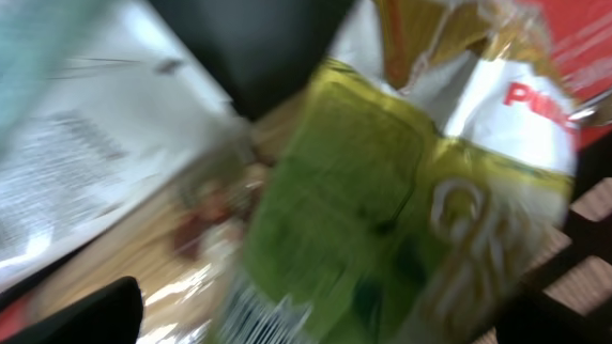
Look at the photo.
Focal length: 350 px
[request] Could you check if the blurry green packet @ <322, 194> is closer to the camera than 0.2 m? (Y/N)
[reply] Y.
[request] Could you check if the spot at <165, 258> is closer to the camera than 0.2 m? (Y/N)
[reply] Y.
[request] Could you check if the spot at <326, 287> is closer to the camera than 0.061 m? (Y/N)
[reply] N.
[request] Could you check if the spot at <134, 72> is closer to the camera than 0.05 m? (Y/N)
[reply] N.
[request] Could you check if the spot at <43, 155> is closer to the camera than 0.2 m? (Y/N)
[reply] Y.
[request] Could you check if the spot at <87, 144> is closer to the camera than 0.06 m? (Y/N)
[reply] N.
